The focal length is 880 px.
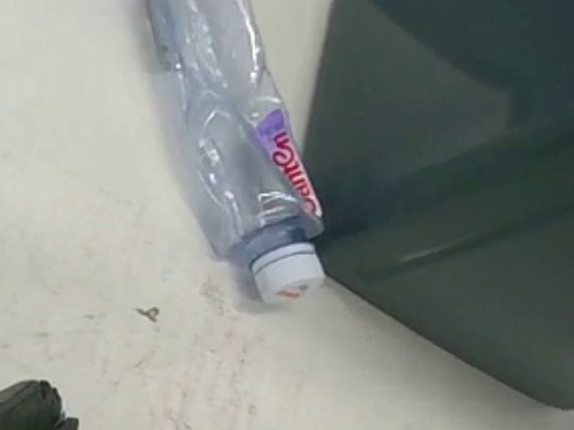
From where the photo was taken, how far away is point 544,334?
1.513ft

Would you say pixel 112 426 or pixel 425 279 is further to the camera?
pixel 425 279

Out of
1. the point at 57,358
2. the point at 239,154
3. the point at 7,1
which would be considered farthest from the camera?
the point at 239,154

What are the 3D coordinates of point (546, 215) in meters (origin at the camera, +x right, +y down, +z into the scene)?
(0.111, 0.000, 0.367)

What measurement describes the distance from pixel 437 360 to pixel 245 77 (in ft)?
0.67

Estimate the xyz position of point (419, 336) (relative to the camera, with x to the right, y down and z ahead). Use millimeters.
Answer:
(79, 72, 513)

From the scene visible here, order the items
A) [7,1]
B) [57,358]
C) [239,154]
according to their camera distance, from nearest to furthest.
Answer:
[57,358] → [7,1] → [239,154]

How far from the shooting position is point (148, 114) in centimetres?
43.2

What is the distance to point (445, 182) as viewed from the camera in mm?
381

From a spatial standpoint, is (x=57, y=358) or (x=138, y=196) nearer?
(x=57, y=358)

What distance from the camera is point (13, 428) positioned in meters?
0.12

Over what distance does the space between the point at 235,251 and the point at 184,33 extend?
0.350 feet

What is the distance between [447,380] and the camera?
0.52 metres

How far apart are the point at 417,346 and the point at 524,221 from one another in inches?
6.10

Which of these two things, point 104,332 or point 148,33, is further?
point 148,33

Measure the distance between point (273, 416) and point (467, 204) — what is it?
139 millimetres

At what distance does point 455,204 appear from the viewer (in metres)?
0.39

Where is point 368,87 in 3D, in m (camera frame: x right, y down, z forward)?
(0.044, -0.066, 0.468)

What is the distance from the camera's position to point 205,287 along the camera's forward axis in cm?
41.9

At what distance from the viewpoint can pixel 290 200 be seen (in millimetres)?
415

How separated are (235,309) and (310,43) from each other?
18.5 centimetres

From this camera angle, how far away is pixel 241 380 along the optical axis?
1.363ft

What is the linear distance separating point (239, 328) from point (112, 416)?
84mm
